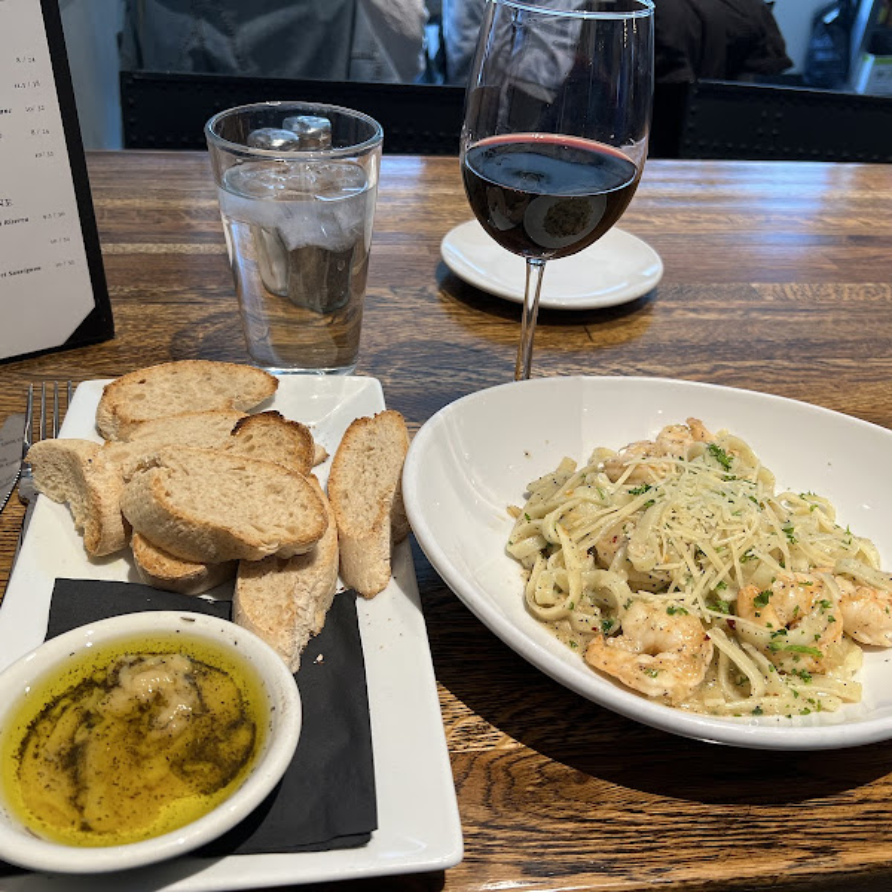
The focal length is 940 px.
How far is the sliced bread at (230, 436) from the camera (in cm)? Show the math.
Endpoints: (106, 448), (321, 446)
Real size ≈ 10.0 cm
Size in the image = √((321 − 106)² + (448 − 446)²) = 215 px
Depth = focal length × real size ÷ size in the image = 940 × 10.0 ÷ 215 = 43.7 cm
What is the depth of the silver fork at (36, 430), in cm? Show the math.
Endpoints: (72, 382), (15, 554)
Real size ≈ 9.0 cm
Size in the image = √((72 − 15)² + (554 − 382)²) = 181 px
Depth = focal length × real size ÷ size in the image = 940 × 9.0 ÷ 181 = 46.7 cm
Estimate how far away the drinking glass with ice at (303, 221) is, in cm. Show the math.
Endpoints: (293, 102), (293, 372)
Real size ≈ 15.2 cm
Size in the image = 372 − 102 = 270 px
Depth = focal length × real size ÷ size in the image = 940 × 15.2 ÷ 270 = 52.9 cm
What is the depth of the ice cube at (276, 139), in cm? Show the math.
Endpoints: (247, 137), (299, 141)
Real size ≈ 3.0 cm
Size in the image = √((299 − 247)² + (141 − 137)²) = 52 px
Depth = focal length × real size ÷ size in the image = 940 × 3.0 ÷ 52 = 54.2 cm
